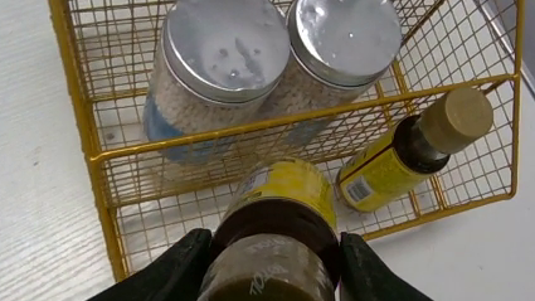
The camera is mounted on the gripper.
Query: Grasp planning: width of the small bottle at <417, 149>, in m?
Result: 0.035m
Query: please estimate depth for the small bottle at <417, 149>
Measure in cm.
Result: 27.5cm
